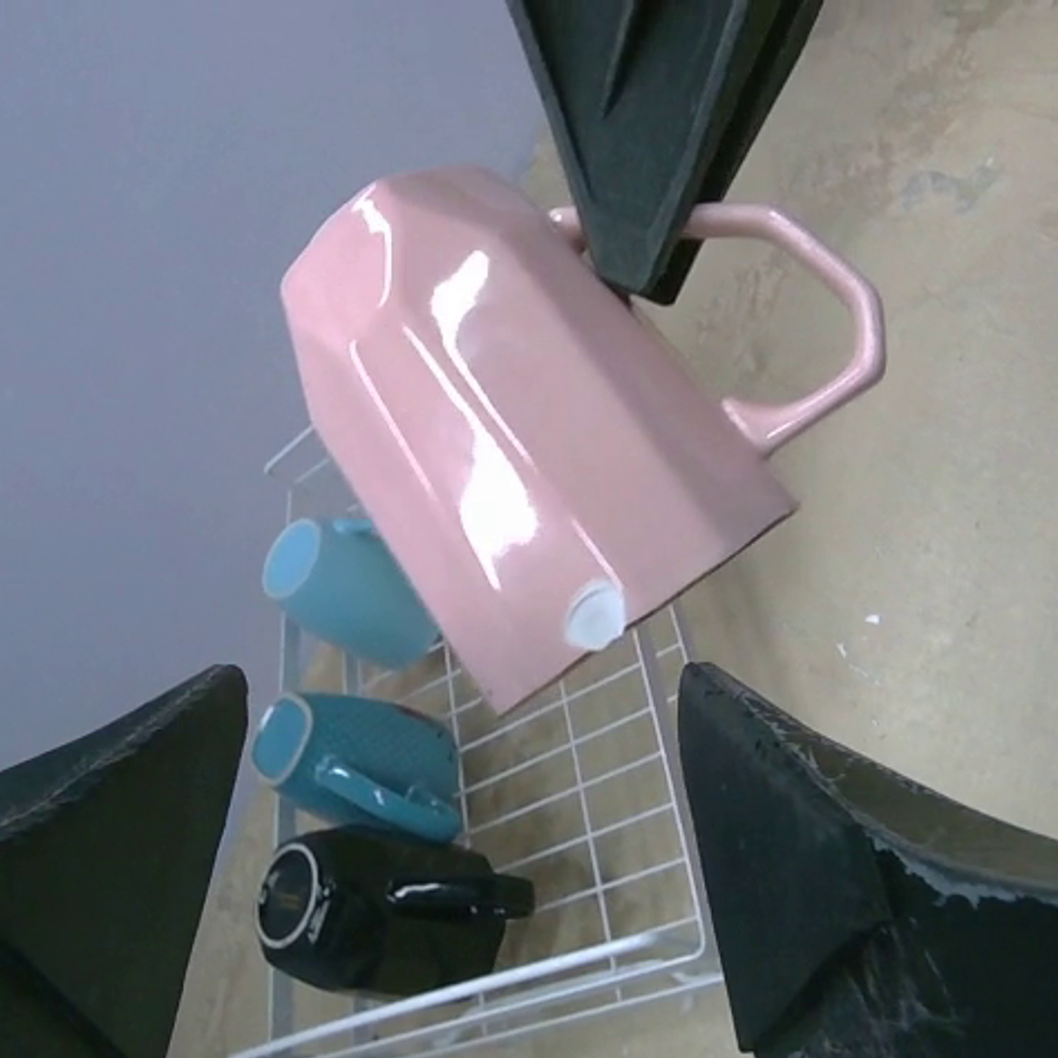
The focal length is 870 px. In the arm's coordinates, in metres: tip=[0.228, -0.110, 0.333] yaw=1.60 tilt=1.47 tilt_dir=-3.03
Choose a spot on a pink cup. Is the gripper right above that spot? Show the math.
Pink cup: pixel (520, 437)
Spot straight below the gripper: (1003, 948)
Error right in the image ≈ 0.016 m (measured in the arm's xy plane; from this camera angle, the point appears left of the landing spot)
Error up in the image ≈ 0.047 m
Image right, in the arm's axes = (cos(yaw), sin(yaw)) = (cos(1.60), sin(1.60)) = (-0.029, 1.000)
Image up, in the arm's axes = (-sin(yaw), cos(yaw)) = (-1.000, -0.029)
Move = error right · image right + error up · image up = 0.016 · (-0.029, 1.000) + 0.047 · (-1.000, -0.029) = (-0.047, 0.015) m
Goal = tip + move = (0.228, -0.110) + (-0.047, 0.015) = (0.181, -0.095) m
Length of the move = √((-0.047)² + 0.015²) = 0.049 m
Lined up (within 0.02 m)? 0.049 ≥ 0.02, so no
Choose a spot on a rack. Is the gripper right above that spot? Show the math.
Rack: pixel (587, 783)
Spot straight below the gripper: (1003, 948)
Error right in the image ≈ -0.195 m
Error up in the image ≈ 0.114 m
Image right, in the arm's axes = (cos(yaw), sin(yaw)) = (cos(1.60), sin(1.60)) = (-0.029, 1.000)
Image up, in the arm's axes = (-sin(yaw), cos(yaw)) = (-1.000, -0.029)
Move = error right · image right + error up · image up = -0.195 · (-0.029, 1.000) + 0.114 · (-1.000, -0.029) = (-0.108, -0.198) m
Goal = tip + move = (0.228, -0.110) + (-0.108, -0.198) = (0.120, -0.308) m
Length of the move = √((-0.108)² + (-0.198)²) = 0.226 m
Lined up (within 0.02 m)? 0.226 ≥ 0.02, so no
